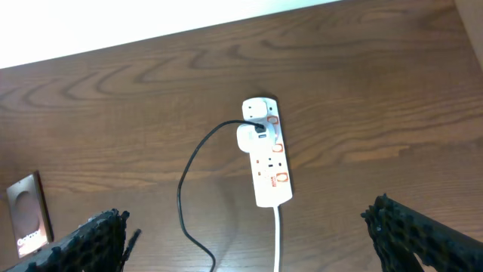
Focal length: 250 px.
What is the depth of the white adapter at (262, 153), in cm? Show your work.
Physical span ≈ 20.5 cm
Endpoints: (253, 98), (272, 206)
Span in the image = √((272 − 253)² + (206 − 98)²) = 110 px
Distance = focal length × physical span ÷ span in the image = 250 × 20.5 ÷ 110 = 46.6 cm
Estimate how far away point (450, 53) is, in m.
0.47
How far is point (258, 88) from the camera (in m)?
0.52
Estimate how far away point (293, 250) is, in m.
0.43
